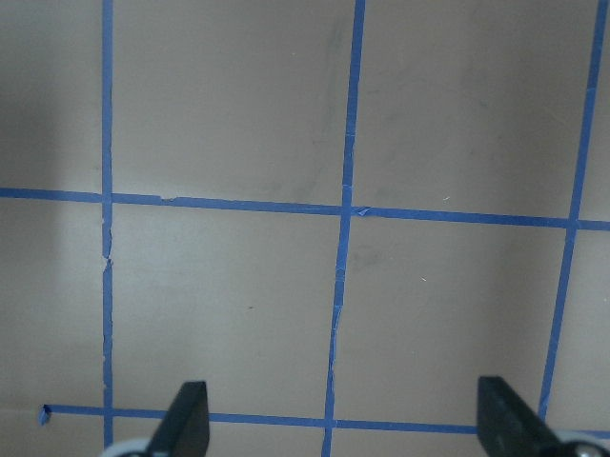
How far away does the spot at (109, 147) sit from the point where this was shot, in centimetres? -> about 44.2 cm
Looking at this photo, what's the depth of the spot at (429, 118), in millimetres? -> about 440 mm
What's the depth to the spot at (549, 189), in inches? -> about 17.8 in
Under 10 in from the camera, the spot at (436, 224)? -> no
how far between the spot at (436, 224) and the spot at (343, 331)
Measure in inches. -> about 5.9 in
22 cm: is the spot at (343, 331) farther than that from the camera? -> yes
